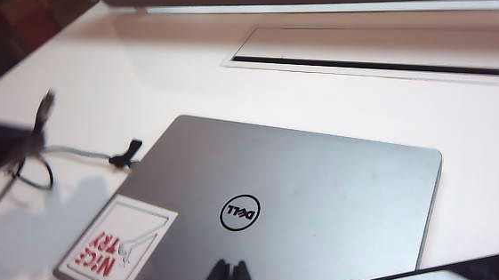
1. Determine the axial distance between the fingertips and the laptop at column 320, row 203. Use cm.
21.5
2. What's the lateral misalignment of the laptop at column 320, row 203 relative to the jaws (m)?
0.049 to the right
